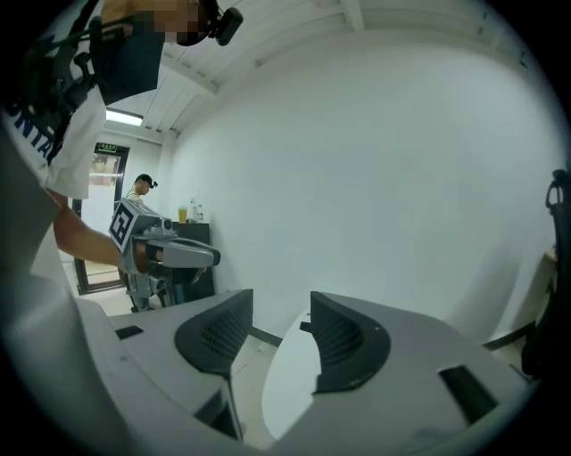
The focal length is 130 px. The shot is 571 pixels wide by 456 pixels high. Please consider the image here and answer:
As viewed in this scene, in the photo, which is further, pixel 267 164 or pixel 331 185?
pixel 267 164

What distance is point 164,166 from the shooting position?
6.044 ft

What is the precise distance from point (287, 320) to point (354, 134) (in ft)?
4.17

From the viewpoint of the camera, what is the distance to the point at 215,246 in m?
1.20

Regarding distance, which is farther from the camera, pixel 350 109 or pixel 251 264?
pixel 251 264

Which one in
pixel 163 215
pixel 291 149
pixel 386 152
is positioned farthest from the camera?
pixel 163 215

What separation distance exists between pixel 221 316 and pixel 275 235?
0.82 metres

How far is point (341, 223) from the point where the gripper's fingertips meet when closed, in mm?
665

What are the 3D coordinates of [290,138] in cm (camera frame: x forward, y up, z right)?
(81.8, 59.3, 6.1)

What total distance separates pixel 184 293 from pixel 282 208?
1.09 metres

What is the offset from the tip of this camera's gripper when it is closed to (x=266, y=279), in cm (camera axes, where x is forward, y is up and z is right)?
(82.4, -33.5, -10.2)

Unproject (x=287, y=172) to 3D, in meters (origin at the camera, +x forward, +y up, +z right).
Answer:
(0.835, 0.346, 0.041)

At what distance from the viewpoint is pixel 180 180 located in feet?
5.38

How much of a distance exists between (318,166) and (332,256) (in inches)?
20.32

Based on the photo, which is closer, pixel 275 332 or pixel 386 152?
pixel 386 152

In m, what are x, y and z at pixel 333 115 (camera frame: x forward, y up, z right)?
(0.665, 0.686, 0.321)

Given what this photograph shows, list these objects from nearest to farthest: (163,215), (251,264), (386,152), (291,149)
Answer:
(386,152), (291,149), (251,264), (163,215)

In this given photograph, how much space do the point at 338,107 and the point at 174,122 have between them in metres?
2.72

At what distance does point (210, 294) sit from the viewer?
1.17 metres

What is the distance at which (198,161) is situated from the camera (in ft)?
4.57

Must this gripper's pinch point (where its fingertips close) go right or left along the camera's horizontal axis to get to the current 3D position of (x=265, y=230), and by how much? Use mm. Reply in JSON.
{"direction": "left", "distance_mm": 104}

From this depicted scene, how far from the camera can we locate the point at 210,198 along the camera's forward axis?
1243mm

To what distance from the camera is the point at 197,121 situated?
151.6 cm

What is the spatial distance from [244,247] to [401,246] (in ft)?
3.31

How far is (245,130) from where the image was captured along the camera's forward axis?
40.33 inches

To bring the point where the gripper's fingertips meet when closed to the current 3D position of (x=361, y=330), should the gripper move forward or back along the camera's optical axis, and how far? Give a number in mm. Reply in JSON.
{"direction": "back", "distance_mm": 54}

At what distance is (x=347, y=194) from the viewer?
66.0 cm
